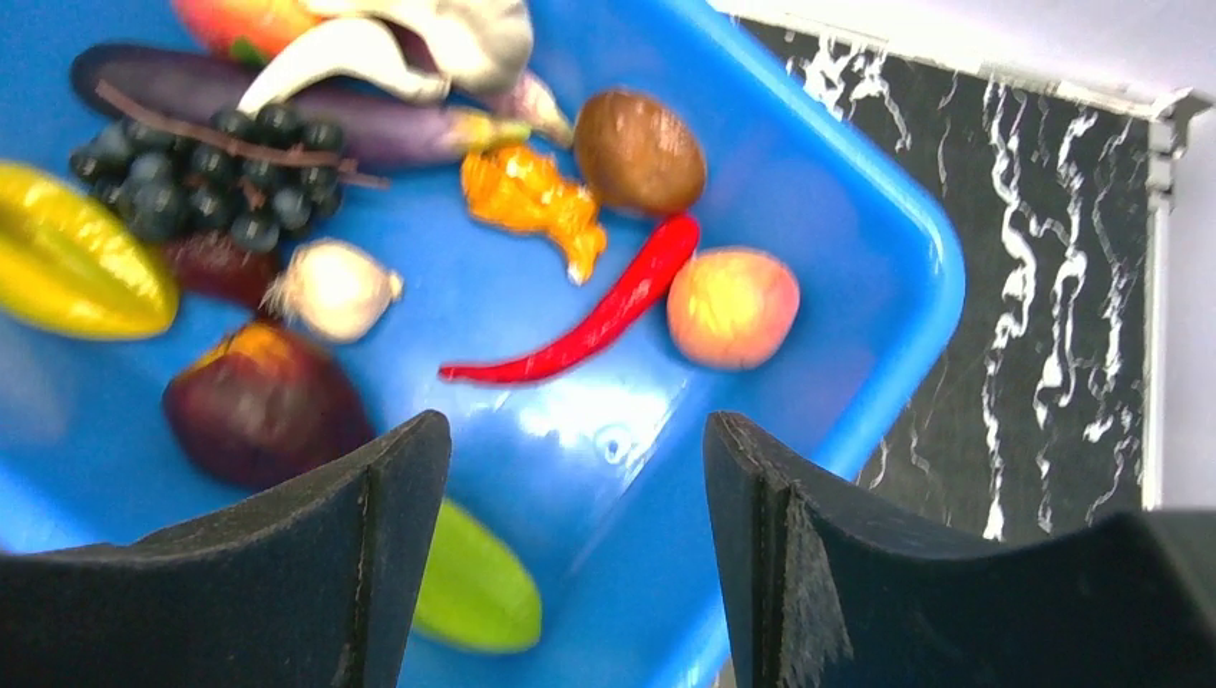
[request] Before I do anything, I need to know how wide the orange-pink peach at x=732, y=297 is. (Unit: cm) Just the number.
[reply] 6.3
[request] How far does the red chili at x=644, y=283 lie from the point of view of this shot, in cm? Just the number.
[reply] 33.1
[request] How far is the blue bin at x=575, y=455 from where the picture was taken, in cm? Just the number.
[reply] 33.8
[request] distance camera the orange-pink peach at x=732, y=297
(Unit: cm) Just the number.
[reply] 30.1
